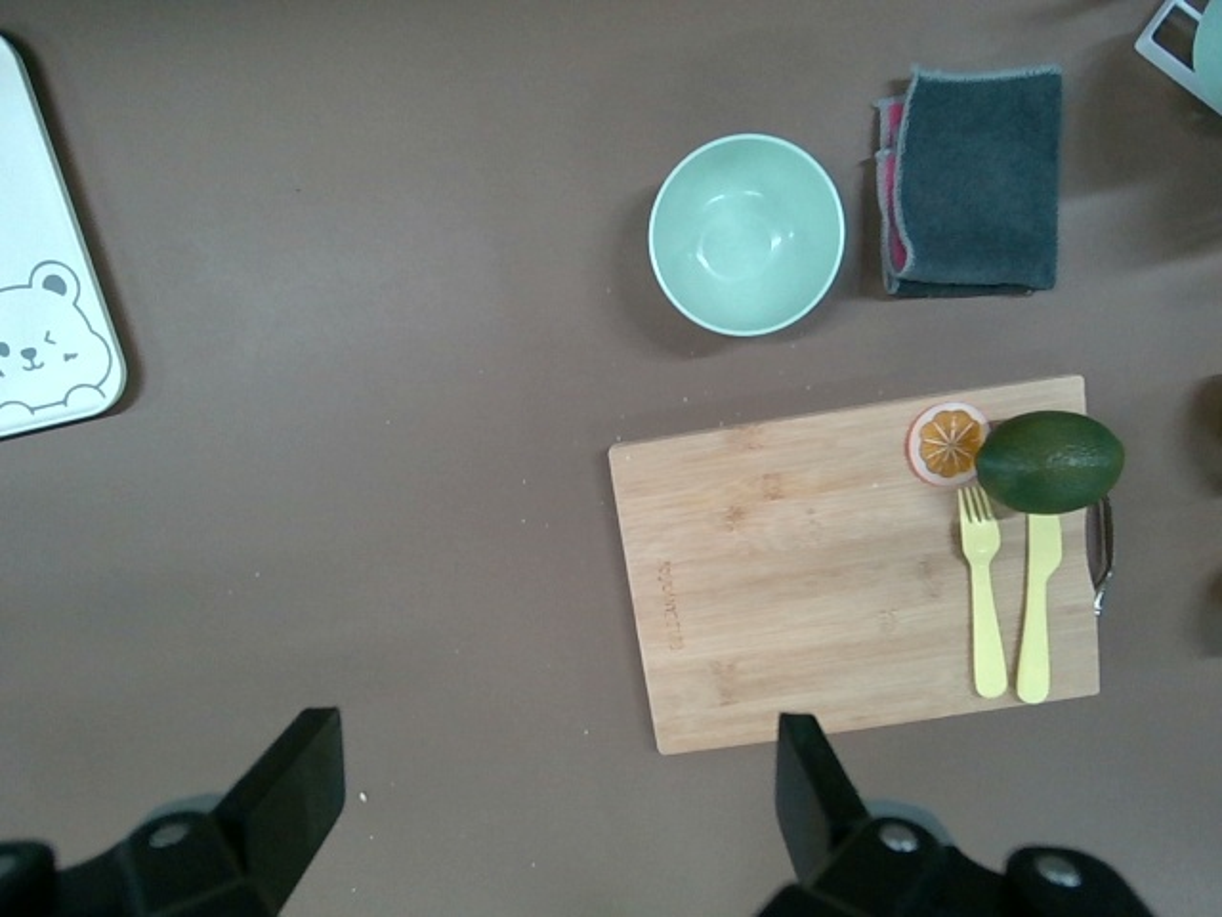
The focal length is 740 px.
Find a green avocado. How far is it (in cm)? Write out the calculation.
Location: (1045, 463)
Opposite edges: (1050, 411), (1050, 512)
Apparent span = 512 - 411 = 101 px
True span ≈ 6.3 cm
Distance from the camera = focal length * true span / apparent span = 740 * 6.3 / 101 = 46.2 cm
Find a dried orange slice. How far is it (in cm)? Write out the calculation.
Location: (948, 434)
Opposite edges: (933, 481), (957, 401)
Apparent span = sqrt((957 - 933)^2 + (481 - 401)^2) = 84 px
True span ≈ 5.7 cm
Distance from the camera = focal length * true span / apparent span = 740 * 5.7 / 84 = 50.2 cm
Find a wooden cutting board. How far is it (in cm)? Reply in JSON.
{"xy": [799, 568], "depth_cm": 52.5}
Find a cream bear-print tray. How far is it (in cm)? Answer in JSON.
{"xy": [62, 362], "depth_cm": 52.6}
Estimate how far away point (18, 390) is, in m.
0.531
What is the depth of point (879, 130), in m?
0.487
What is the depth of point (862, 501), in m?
0.514
